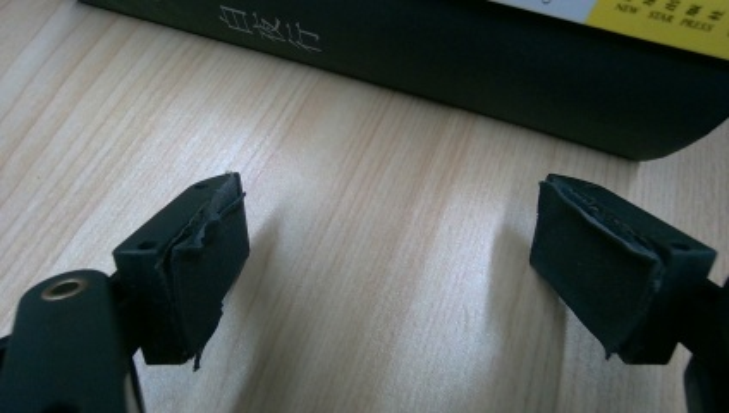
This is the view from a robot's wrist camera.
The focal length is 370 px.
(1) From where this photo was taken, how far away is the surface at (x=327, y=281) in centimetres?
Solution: 9.7 centimeters
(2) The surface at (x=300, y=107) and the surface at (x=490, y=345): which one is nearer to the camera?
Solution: the surface at (x=490, y=345)
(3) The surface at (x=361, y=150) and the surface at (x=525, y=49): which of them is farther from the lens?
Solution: the surface at (x=361, y=150)
